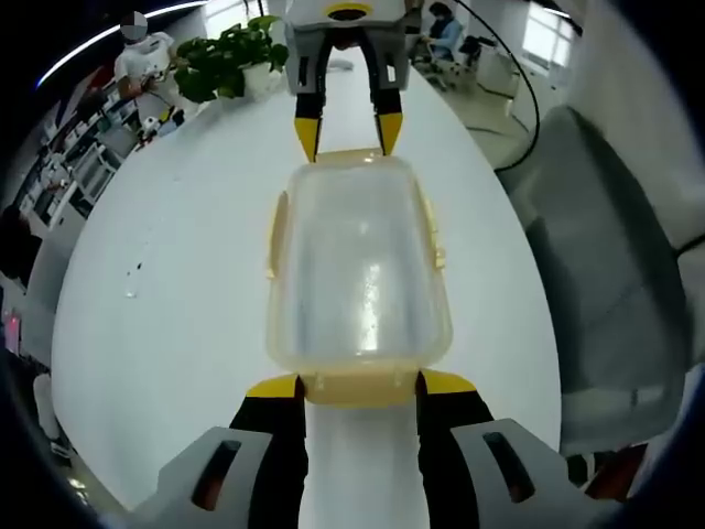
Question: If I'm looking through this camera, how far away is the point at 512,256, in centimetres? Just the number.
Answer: 24.3

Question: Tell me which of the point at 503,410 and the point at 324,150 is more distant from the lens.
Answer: point at 324,150

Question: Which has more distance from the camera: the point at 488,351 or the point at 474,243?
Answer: point at 474,243

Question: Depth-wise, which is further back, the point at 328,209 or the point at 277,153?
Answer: point at 277,153

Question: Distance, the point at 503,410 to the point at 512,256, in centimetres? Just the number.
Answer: 18.0

